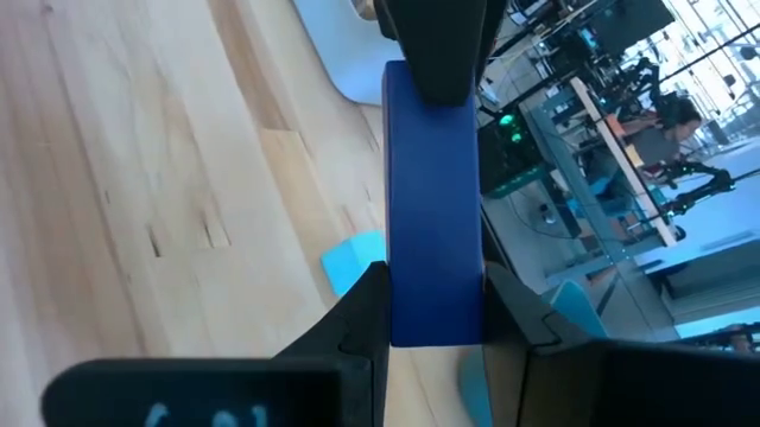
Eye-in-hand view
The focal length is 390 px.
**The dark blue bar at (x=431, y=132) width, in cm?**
It's about 2.4 cm across.

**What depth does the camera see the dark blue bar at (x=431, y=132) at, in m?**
Roughly 0.101 m.

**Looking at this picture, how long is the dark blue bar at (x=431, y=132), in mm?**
It comes to about 61 mm.

